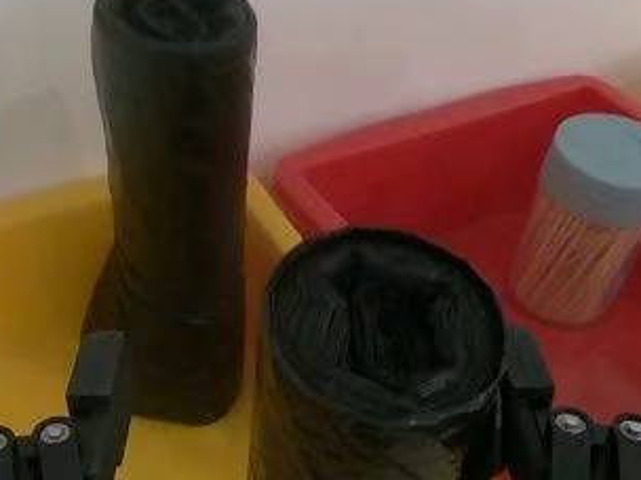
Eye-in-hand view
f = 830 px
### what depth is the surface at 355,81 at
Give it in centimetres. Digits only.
35.4

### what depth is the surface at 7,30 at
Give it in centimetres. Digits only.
26.8

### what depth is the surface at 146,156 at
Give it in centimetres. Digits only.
24.0

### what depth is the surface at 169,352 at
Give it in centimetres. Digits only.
28.7

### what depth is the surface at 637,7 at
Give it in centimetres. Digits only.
41.7

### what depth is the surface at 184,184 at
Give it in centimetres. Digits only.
24.5

